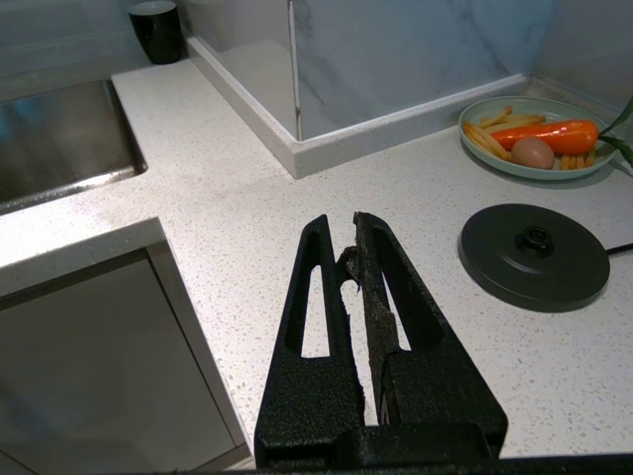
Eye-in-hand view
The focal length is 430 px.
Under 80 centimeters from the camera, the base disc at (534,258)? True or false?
True
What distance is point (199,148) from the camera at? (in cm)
61.9 centimeters
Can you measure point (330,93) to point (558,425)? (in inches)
16.2 inches
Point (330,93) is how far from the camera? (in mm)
520 millimeters
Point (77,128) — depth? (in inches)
34.0 inches
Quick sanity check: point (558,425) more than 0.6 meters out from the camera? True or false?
False
